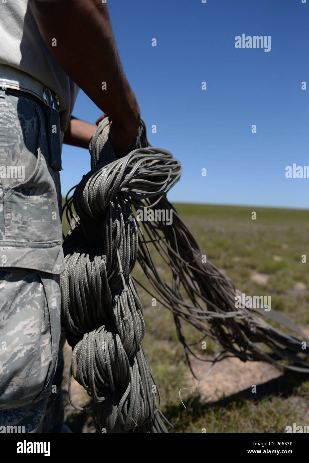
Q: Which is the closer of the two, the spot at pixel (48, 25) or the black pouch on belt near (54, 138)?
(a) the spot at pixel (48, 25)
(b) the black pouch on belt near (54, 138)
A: (a)
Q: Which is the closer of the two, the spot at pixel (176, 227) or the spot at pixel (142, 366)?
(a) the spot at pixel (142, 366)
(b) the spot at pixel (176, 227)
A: (a)
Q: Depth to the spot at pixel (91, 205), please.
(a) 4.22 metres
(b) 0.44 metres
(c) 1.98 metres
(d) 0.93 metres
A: (d)
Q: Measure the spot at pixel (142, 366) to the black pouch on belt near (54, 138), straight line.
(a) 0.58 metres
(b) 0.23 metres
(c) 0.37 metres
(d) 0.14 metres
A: (a)
